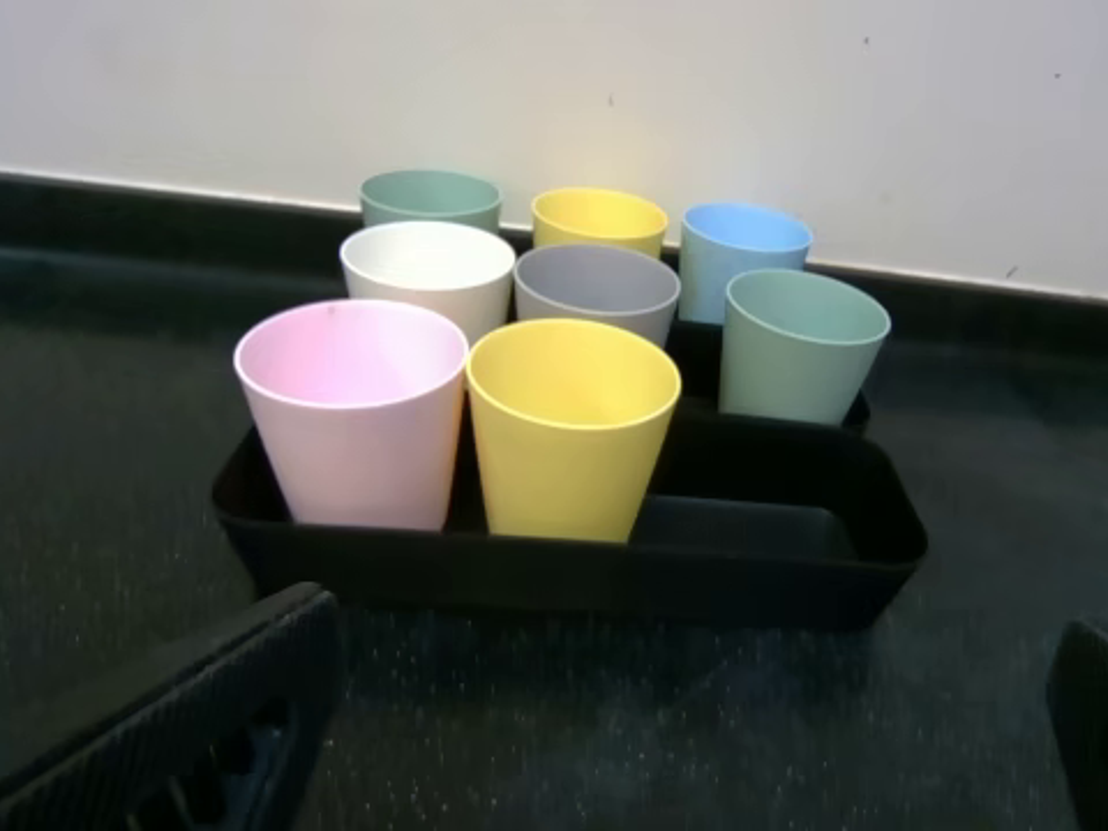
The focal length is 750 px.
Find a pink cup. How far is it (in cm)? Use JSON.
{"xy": [352, 416], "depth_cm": 22.9}
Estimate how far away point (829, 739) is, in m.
0.25
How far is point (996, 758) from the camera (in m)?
0.26
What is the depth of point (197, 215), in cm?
45.5
